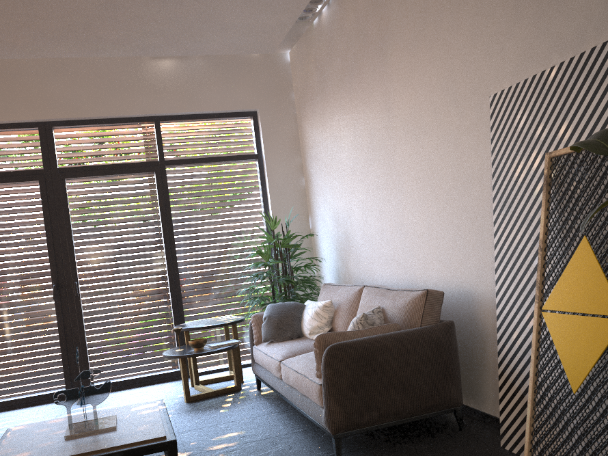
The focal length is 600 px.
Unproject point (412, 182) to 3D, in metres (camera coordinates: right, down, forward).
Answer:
(0.82, -0.34, 4.55)

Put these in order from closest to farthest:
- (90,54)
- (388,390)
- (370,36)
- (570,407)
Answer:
(570,407) < (388,390) < (370,36) < (90,54)

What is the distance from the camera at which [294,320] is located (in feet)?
17.2

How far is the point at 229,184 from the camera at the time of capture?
7009mm

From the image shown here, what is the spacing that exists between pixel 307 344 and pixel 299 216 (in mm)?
2400

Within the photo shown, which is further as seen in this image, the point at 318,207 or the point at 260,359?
the point at 318,207

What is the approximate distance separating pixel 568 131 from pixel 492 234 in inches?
35.5

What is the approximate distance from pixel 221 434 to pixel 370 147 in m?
2.63

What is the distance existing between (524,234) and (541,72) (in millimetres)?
830

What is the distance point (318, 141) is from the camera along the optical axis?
648cm

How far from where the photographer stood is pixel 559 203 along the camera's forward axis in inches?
115

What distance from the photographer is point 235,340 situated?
5831 millimetres

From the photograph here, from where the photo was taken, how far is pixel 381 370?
3598 millimetres

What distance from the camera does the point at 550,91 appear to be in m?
3.04

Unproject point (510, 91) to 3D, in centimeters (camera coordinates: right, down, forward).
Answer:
(113, -74, 334)

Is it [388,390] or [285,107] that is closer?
[388,390]

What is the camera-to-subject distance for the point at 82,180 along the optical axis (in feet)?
21.5

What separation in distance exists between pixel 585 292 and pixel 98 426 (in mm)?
2904

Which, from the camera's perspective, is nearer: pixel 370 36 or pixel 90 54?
pixel 370 36

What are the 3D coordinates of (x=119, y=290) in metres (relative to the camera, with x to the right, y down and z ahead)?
(-2.00, 0.68, 6.58)

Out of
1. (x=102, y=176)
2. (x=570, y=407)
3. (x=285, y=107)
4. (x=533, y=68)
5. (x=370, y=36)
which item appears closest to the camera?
(x=570, y=407)

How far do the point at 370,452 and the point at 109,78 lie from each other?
483cm

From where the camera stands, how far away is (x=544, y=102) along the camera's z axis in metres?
3.08
